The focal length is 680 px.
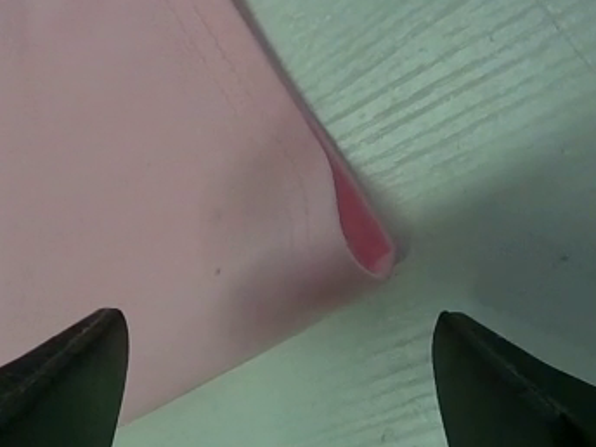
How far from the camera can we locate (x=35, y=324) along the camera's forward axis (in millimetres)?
223

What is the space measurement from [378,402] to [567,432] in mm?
99

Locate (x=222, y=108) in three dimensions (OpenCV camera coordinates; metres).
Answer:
(-0.020, -0.030, 0.177)

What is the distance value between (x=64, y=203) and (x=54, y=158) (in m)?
0.014

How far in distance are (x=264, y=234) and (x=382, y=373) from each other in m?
0.047

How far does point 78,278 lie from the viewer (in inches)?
8.28

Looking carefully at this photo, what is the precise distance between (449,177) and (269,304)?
0.195 ft

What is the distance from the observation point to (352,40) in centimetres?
15.9

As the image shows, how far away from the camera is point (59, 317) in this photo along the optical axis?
218 millimetres

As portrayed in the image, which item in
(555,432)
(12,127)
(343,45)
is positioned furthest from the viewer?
(12,127)

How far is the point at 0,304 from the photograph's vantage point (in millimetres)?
228

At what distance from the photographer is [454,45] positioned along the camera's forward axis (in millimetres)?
149

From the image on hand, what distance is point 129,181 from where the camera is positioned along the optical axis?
0.194 metres

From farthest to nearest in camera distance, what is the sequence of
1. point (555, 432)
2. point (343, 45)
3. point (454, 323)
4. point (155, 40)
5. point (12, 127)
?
point (12, 127) → point (155, 40) → point (343, 45) → point (454, 323) → point (555, 432)

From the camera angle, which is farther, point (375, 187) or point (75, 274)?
point (75, 274)

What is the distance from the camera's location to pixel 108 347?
0.436ft

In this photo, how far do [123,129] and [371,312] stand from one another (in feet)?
0.281

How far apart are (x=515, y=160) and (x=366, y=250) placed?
4.1cm

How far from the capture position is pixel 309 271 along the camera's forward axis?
0.176 m

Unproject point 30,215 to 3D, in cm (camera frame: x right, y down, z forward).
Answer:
(-8.5, -0.2, 21.4)

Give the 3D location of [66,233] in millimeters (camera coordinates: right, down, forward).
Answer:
(-71, 3, 209)

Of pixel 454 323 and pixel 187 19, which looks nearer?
pixel 454 323
